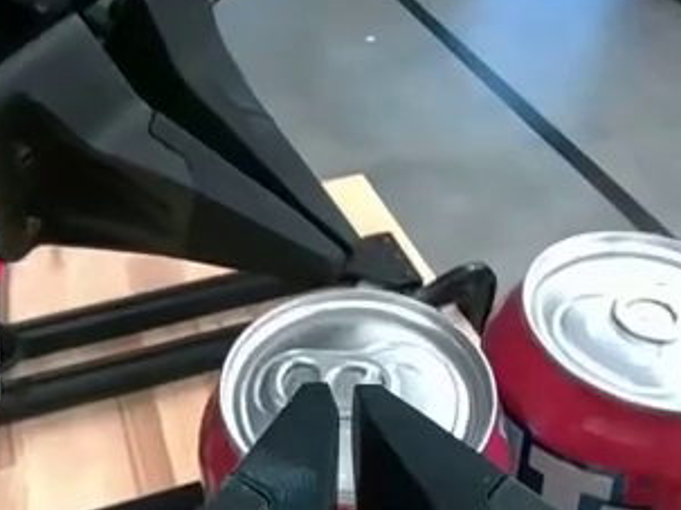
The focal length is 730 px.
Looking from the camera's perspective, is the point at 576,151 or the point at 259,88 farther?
the point at 259,88

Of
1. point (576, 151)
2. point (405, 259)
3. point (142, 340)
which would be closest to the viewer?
point (142, 340)

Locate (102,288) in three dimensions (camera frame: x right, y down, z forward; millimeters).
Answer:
(-185, 26, 554)

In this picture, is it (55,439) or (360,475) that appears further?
(55,439)

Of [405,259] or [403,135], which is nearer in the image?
[405,259]

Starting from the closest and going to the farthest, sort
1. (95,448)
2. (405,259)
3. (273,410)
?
(273,410) < (95,448) < (405,259)

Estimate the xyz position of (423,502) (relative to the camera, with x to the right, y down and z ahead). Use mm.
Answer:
(8, 24, 70)

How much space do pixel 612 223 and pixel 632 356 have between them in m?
1.946

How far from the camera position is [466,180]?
212.7 cm

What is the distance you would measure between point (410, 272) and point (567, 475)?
39.1cm

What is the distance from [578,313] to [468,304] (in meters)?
0.361

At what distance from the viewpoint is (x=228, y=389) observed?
0.456 feet

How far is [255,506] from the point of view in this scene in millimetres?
67

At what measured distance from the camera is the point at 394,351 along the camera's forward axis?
148 millimetres

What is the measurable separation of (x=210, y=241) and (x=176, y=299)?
37.2cm

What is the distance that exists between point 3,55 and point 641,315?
0.468ft

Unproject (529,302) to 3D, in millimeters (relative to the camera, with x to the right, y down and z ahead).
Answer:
(41, 10, 162)

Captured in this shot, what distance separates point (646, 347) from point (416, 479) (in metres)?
0.095

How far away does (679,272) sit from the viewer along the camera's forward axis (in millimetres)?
170

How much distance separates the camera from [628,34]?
112.99 inches

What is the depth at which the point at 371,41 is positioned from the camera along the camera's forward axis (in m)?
2.840

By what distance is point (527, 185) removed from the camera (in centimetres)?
211.7

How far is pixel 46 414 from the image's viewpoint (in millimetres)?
462
